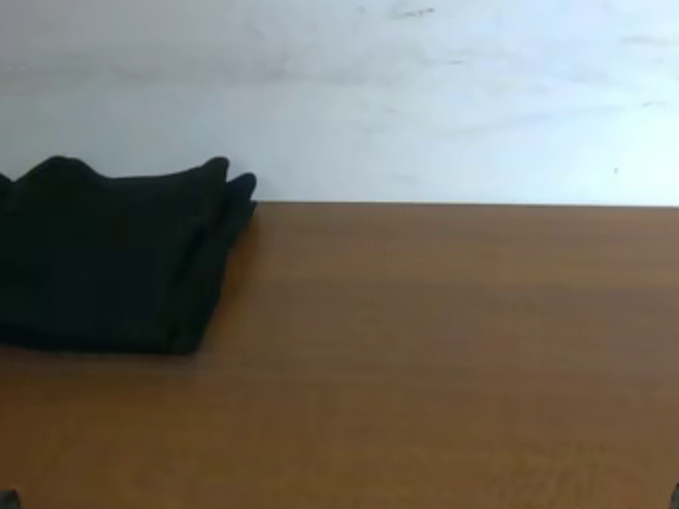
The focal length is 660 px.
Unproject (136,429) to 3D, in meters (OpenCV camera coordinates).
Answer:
(-0.114, 0.099, 0.366)

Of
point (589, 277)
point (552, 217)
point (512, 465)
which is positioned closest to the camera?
point (512, 465)

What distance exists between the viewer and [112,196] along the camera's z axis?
605 millimetres

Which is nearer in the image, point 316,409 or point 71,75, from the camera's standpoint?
point 316,409

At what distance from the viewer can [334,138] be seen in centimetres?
61.6

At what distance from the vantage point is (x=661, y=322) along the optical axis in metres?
0.436

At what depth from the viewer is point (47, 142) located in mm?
663

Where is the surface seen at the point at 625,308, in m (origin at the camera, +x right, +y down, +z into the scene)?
(0.200, 0.038, 0.453)

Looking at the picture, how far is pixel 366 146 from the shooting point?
614 millimetres

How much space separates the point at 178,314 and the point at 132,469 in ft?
0.414

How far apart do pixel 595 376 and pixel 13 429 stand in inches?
13.46

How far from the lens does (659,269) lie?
19.56 inches

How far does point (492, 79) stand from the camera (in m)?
0.570

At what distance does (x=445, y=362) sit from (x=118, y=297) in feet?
0.753

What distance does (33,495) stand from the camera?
325 millimetres

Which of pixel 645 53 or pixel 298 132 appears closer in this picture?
pixel 645 53

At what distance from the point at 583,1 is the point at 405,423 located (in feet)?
1.242

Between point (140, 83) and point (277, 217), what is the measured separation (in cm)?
17.7

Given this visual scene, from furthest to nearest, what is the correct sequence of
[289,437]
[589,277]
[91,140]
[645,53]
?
[91,140], [645,53], [589,277], [289,437]

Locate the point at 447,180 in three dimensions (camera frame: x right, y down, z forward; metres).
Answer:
(0.101, -0.069, 0.619)

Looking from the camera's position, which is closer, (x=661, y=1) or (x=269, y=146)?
(x=661, y=1)

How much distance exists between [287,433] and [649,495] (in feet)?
0.610

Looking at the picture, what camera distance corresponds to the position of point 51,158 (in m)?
0.662
